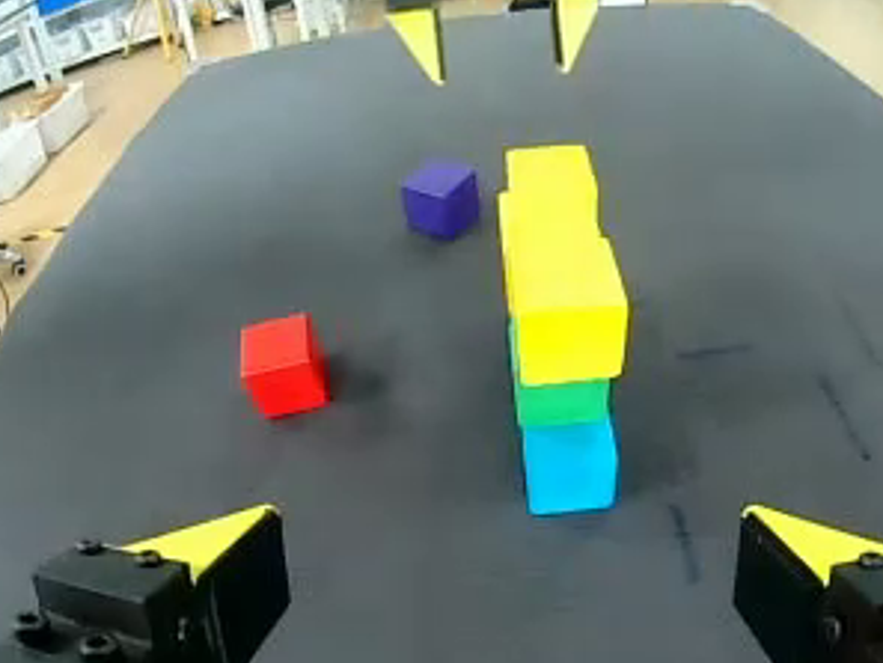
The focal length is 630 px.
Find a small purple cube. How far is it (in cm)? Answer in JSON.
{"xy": [438, 197], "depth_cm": 32.4}
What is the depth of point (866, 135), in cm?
42.3
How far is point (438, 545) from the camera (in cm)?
20.8
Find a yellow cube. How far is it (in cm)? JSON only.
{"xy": [563, 289], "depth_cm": 17.1}
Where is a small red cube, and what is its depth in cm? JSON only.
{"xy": [286, 376], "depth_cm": 24.0}
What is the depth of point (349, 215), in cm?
36.9
